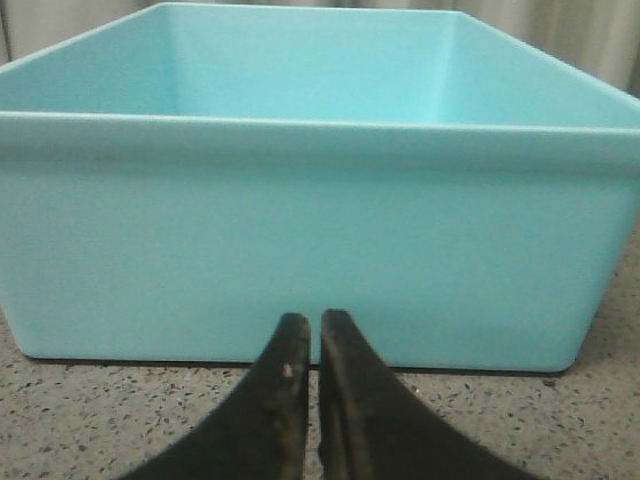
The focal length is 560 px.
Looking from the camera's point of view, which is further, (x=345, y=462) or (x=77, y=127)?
(x=77, y=127)

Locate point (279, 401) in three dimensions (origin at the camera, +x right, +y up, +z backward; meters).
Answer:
(-0.005, -0.022, -0.077)

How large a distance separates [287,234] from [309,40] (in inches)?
11.95

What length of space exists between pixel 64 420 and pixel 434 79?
0.374m

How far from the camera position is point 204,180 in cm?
18.2

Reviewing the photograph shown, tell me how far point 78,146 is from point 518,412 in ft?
0.594

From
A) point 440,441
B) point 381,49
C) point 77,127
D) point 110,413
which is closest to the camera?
point 440,441

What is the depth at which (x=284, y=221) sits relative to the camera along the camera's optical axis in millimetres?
190

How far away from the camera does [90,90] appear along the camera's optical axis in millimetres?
300

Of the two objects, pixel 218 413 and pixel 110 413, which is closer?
pixel 218 413

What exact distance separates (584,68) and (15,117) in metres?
0.648

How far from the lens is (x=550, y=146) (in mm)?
176

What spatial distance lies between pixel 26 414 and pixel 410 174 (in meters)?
0.161

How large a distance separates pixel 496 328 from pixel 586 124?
0.092 metres

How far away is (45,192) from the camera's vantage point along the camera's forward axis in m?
0.184

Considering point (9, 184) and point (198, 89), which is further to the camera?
point (198, 89)

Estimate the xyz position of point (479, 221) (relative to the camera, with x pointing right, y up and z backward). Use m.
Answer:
(0.054, 0.006, -0.191)

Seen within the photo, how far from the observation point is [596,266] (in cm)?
20.1

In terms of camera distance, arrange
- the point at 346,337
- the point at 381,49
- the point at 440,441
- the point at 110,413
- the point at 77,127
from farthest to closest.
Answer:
the point at 381,49, the point at 110,413, the point at 77,127, the point at 346,337, the point at 440,441

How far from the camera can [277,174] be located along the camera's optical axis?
0.593 feet

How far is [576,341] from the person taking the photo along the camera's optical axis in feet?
0.726

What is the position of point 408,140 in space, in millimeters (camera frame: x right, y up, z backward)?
(28, 31, -174)

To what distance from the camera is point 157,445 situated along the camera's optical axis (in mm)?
196
